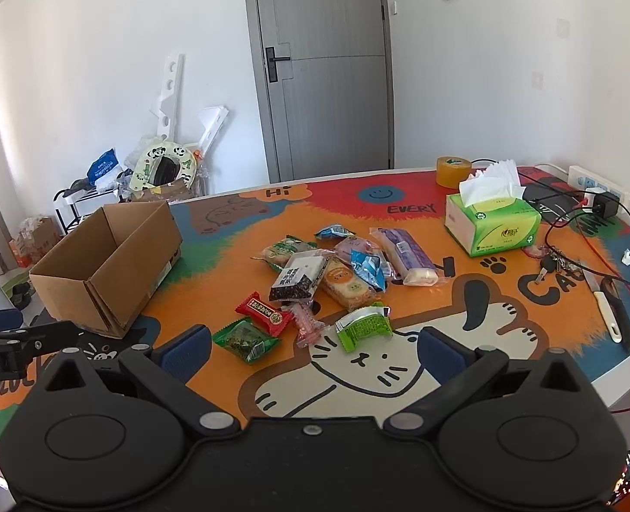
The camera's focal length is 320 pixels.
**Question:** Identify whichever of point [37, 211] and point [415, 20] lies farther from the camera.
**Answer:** Point [37, 211] is more distant.

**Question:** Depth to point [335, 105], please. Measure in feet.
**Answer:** About 6.2 feet.

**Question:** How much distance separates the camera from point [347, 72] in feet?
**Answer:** It's roughly 5.9 feet from the lens.

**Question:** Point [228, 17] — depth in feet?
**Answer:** It's about 4.9 feet away.

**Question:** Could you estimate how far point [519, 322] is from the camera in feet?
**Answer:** Roughly 1.0 feet.

